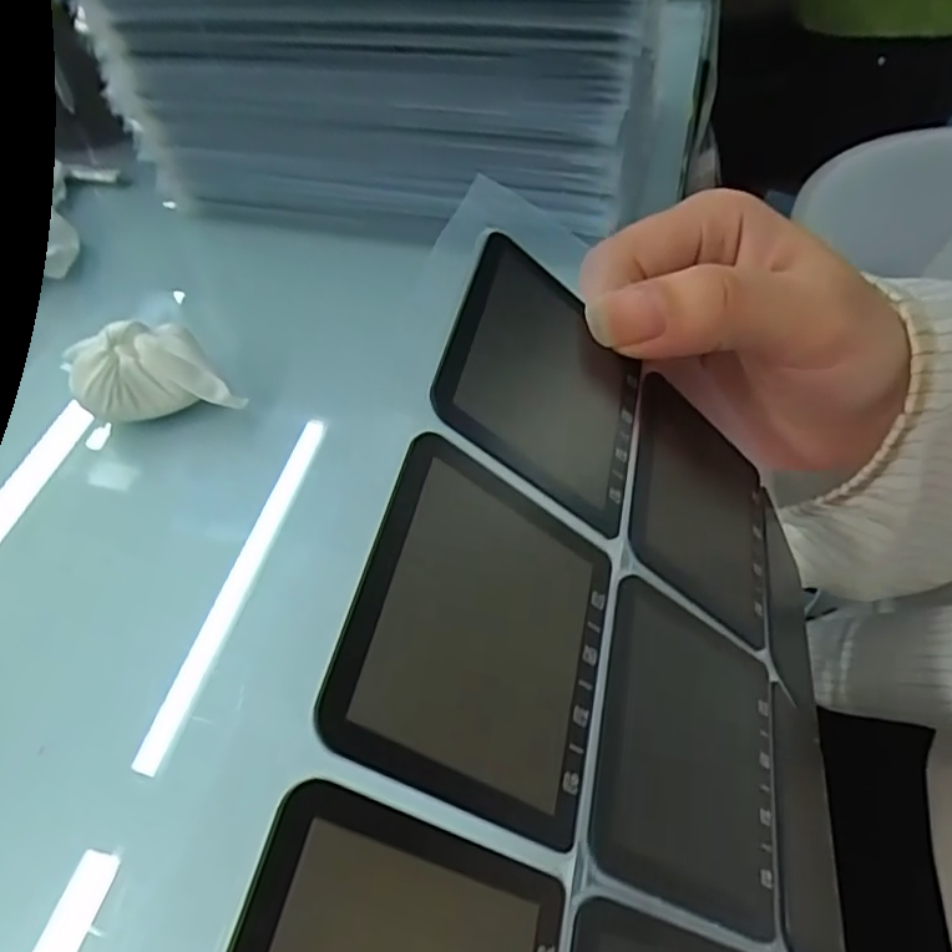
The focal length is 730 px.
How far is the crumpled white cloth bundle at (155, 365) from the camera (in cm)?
33.4
